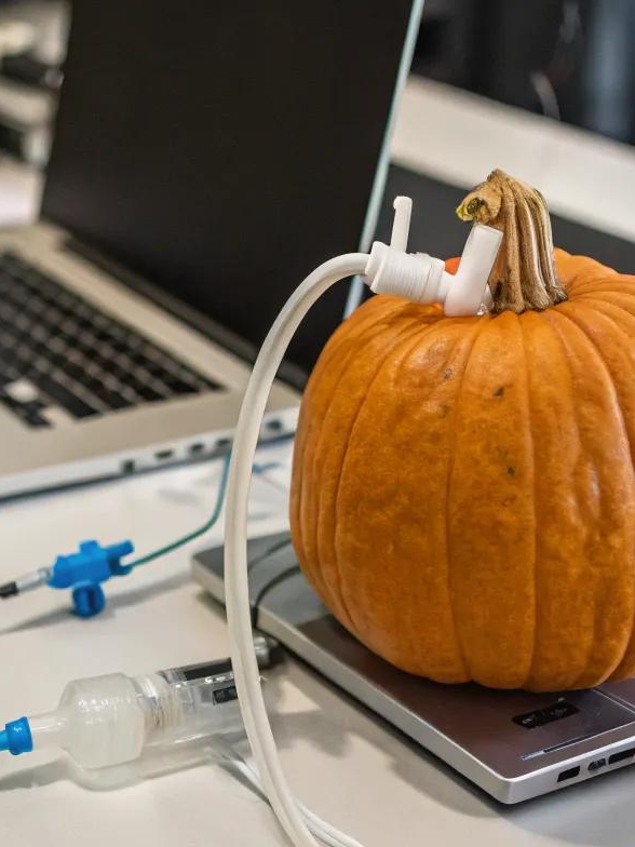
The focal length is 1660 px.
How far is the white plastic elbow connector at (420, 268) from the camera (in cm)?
70.4
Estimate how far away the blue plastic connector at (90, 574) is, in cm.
83.7
